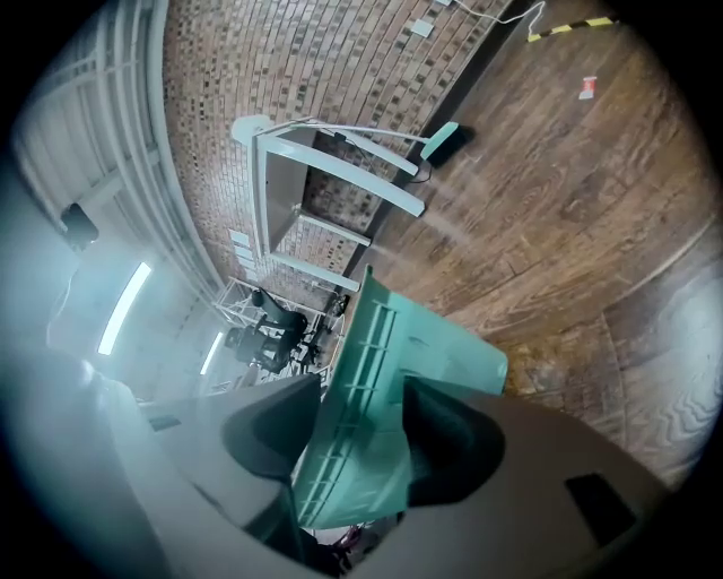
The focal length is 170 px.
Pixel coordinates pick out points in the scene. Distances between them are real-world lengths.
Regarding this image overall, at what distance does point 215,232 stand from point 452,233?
8.572 feet

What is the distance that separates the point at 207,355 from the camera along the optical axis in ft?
10.311

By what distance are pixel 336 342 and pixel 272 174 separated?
1.139 m

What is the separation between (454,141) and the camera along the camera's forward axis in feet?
1.561

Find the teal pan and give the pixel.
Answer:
(435, 345)

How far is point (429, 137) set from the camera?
0.749 m

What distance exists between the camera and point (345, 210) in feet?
4.295

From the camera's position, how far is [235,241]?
6.124ft

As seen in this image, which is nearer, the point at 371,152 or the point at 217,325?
the point at 371,152

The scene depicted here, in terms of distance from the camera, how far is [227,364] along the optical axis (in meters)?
3.521

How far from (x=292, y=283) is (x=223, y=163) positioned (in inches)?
68.42

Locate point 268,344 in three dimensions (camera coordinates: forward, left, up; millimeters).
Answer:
(1945, 1162, -695)

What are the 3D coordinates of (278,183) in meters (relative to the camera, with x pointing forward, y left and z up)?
(0.754, 0.426, 0.550)

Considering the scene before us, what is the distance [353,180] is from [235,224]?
1768mm

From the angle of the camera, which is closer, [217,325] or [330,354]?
[330,354]

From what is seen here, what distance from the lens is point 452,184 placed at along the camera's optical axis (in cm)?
46.7

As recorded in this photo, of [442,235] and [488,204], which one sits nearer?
[488,204]

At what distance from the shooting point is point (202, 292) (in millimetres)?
2673
